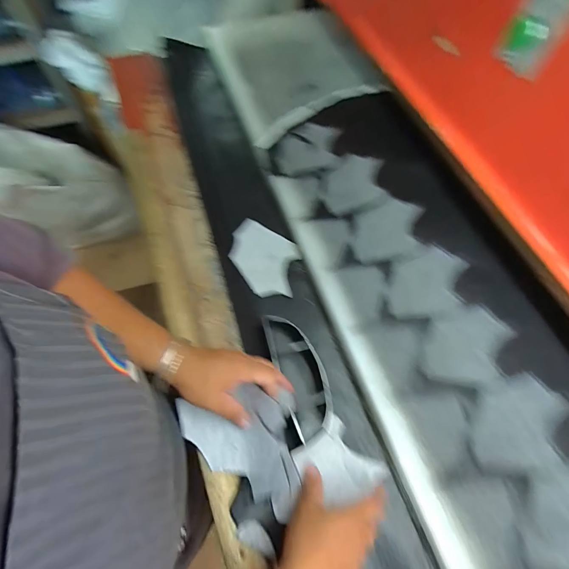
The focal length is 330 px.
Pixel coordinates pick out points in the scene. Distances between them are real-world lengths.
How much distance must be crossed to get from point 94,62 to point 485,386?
4.657 feet

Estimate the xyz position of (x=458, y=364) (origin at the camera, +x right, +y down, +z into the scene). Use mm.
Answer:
(242, 111, 456)

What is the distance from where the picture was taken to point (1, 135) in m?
1.229

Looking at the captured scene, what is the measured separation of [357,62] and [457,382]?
666mm

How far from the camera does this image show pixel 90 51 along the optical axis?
43.44 inches

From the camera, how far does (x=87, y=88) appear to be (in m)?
1.172

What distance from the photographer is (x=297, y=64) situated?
0.705 meters

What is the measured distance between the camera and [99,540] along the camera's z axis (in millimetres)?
193

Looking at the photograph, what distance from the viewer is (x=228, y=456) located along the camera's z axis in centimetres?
38.9

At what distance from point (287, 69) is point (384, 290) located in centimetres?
52.7

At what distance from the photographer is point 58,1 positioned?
109.9 centimetres

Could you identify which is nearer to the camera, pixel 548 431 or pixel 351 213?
pixel 548 431

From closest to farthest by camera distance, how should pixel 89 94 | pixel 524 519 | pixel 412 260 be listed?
1. pixel 524 519
2. pixel 412 260
3. pixel 89 94

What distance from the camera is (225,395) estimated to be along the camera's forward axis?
0.369 m

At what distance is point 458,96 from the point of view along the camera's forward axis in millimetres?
777

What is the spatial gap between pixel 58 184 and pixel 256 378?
1324mm

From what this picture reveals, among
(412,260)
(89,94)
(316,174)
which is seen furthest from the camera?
(89,94)

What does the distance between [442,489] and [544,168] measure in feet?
1.516

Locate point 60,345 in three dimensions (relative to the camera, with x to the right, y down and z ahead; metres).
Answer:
(-0.146, 0.040, 0.214)

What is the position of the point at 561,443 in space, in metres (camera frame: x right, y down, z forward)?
(0.349, 0.200, 0.413)

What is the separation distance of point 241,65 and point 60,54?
0.822 meters

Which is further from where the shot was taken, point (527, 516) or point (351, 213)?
point (351, 213)
